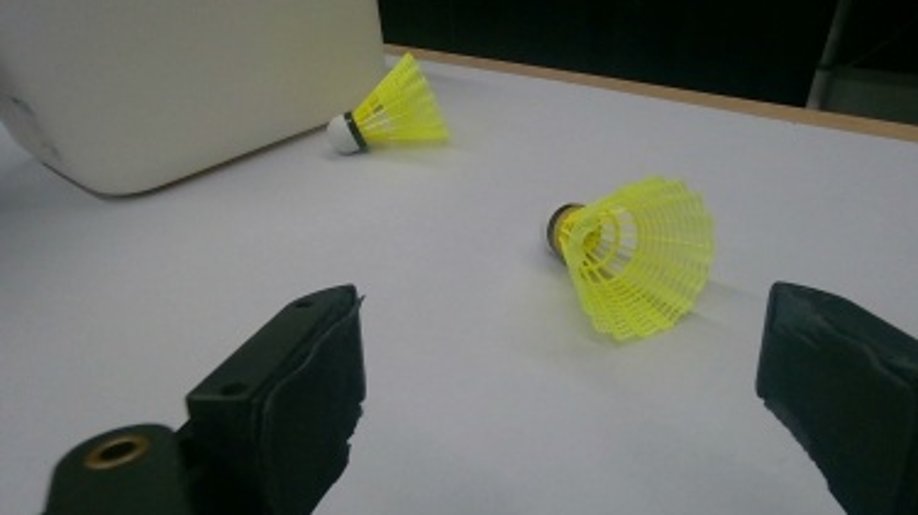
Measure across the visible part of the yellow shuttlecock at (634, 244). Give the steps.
Real size: about 5.8 cm
Endpoints: (618, 193), (662, 328)
Apparent size = sqrt((662 - 618)^2 + (328 - 193)^2) = 142 px
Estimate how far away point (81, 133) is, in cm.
30.0
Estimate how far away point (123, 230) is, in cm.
30.1
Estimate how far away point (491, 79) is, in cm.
52.1
